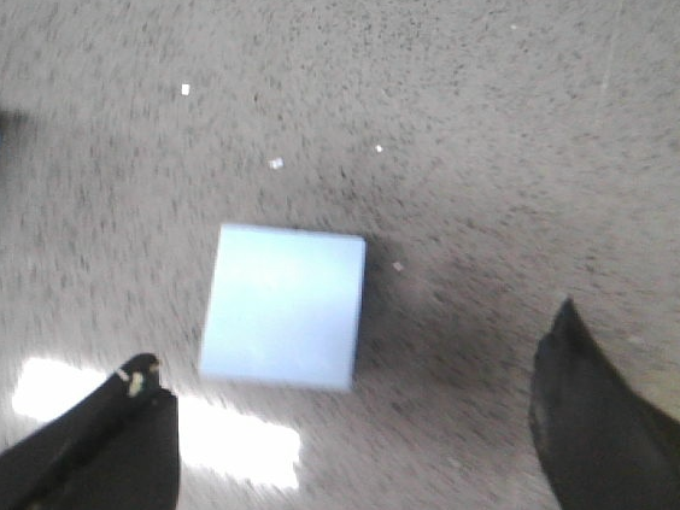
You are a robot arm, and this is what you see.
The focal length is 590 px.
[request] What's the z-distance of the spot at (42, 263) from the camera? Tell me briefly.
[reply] Around 28.9 cm.
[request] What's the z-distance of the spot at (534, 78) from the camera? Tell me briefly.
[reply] Around 31.0 cm.
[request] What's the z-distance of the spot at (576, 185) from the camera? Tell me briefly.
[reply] Around 30.3 cm.
